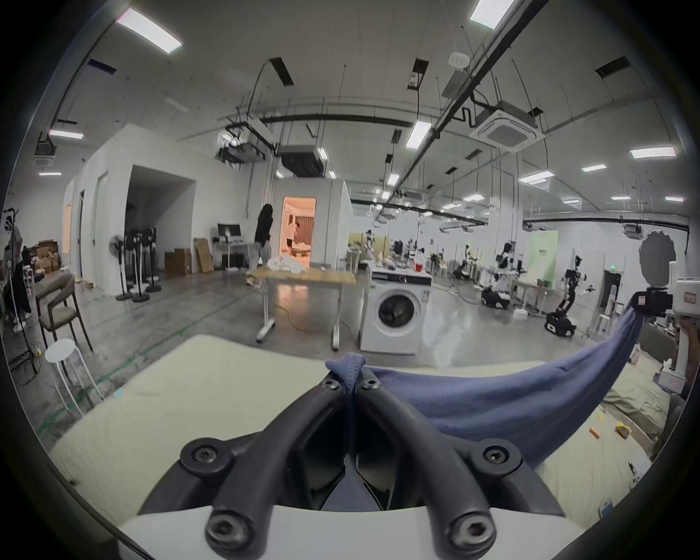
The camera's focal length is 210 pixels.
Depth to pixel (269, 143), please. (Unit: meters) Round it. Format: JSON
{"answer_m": 4.56}
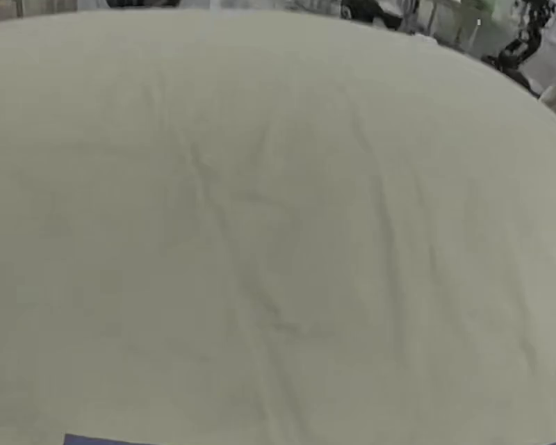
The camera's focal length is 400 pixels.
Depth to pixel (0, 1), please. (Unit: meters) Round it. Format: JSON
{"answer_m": 3.59}
